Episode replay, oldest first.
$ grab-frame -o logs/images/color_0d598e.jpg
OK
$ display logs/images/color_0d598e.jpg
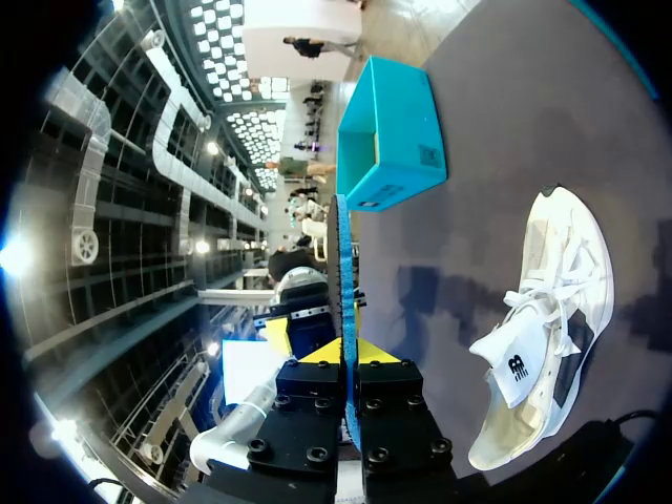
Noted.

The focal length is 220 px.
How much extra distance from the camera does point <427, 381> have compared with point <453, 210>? 0.06 m behind.
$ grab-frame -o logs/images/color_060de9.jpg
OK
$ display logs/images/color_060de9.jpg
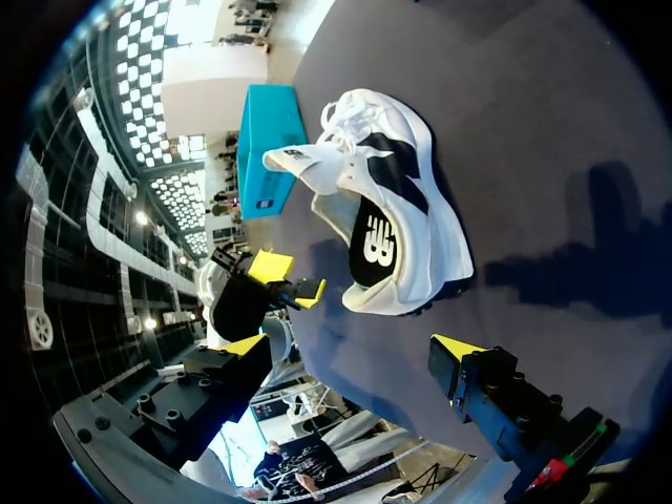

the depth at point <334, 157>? Roughly 0.18 m from the viewpoint.
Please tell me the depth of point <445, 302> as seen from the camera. Roughly 0.24 m from the viewpoint.
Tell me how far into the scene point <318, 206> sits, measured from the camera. Its depth is about 0.21 m.
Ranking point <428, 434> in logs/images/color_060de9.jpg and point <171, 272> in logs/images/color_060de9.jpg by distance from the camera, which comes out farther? That's point <171, 272> in logs/images/color_060de9.jpg.
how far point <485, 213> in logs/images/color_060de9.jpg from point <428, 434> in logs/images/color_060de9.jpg Somewhere around 0.36 m.
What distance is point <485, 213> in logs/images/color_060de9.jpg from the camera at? Roughly 0.18 m from the viewpoint.
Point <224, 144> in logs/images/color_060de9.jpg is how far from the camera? About 5.38 m.
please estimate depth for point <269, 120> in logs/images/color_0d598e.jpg About 6.08 m from the camera.
